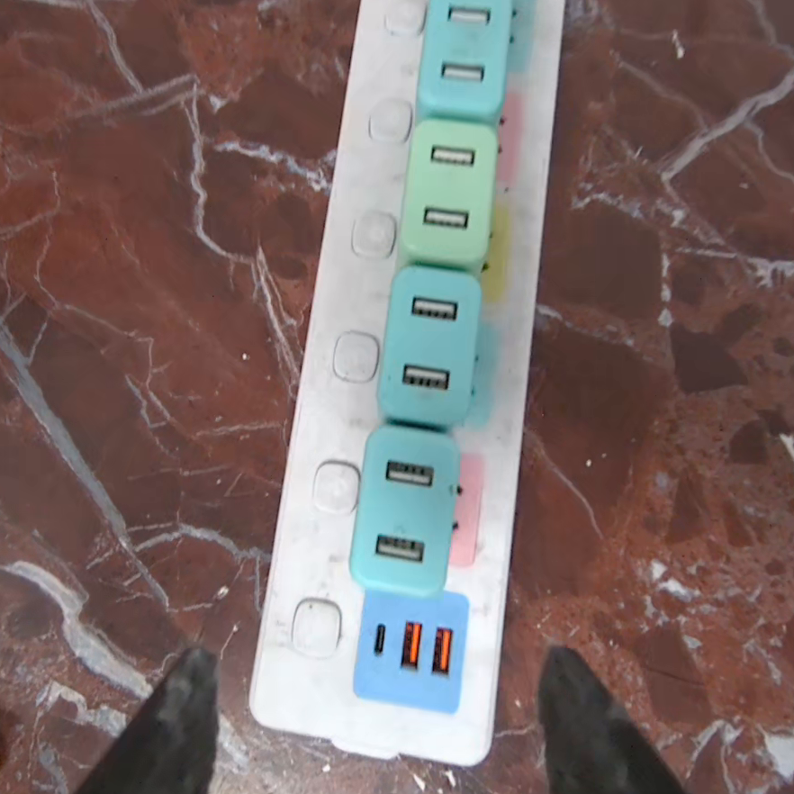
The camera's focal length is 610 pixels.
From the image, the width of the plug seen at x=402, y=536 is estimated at 25 mm.
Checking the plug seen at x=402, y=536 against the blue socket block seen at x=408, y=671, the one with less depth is the plug.
